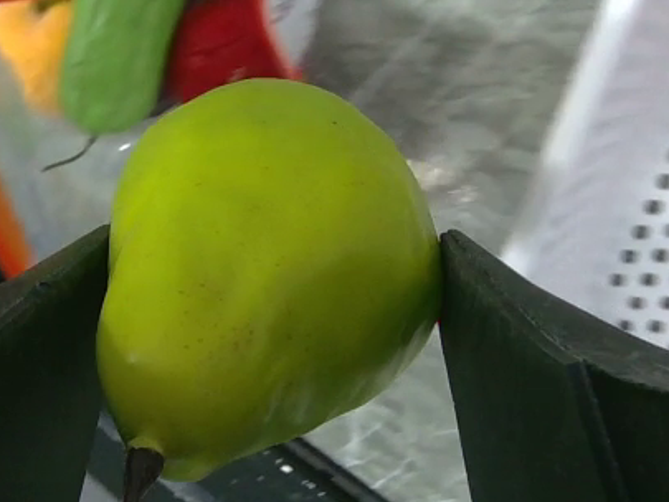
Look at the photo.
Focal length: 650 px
How far back from the lens is the yellow fruit @ <273, 296>? Answer in a sentence. Answer: Looking through the camera, the yellow fruit @ <273, 296> is about 103 millimetres away.
Is the yellow fruit @ <273, 296> more than 36 millimetres wide, edge to edge? Reply YES or NO. Answer: YES
